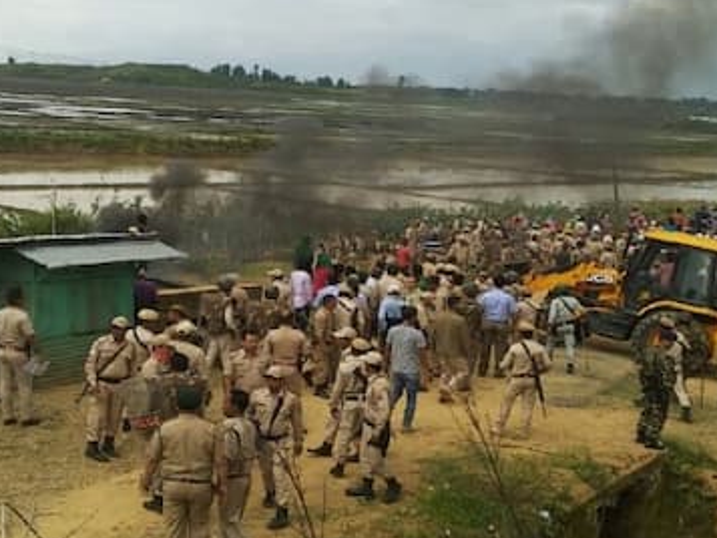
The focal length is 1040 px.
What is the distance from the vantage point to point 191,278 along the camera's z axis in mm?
20796

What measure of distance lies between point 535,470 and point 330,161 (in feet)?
69.2

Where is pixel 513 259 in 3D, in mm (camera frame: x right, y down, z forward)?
(3168, -199, 21621)

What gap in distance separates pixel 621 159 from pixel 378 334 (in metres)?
19.0

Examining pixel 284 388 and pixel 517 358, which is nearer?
pixel 284 388

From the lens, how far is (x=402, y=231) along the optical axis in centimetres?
2650

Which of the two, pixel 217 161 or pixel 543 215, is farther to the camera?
pixel 217 161

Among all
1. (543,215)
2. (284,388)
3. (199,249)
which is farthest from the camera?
(543,215)

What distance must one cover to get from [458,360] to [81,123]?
50.6m

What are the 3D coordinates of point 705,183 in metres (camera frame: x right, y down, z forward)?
(17.64, -4.39, 53.74)

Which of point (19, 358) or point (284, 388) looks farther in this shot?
point (19, 358)

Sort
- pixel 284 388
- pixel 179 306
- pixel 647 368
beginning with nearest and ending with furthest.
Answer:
pixel 284 388 → pixel 647 368 → pixel 179 306

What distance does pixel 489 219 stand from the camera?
28041mm

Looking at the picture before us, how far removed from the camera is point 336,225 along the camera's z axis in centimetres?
2716

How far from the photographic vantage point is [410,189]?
4286 cm

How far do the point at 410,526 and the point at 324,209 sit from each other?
19619 mm

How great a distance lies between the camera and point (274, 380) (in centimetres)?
862

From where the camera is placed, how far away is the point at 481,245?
22.4 metres

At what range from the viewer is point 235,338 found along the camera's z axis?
12.3 meters

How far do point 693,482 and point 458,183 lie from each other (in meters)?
38.7

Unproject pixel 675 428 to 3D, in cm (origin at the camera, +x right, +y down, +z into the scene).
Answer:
(381, 192, 1283)

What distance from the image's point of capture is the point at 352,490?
9.59 m

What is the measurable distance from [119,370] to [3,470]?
4.84ft
